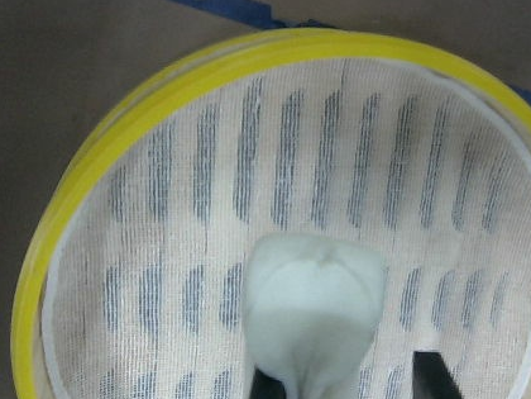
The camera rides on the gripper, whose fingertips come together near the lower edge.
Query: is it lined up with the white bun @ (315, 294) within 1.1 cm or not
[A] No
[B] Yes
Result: A
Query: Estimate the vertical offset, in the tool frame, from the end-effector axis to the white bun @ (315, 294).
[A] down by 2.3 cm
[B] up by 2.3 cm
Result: B
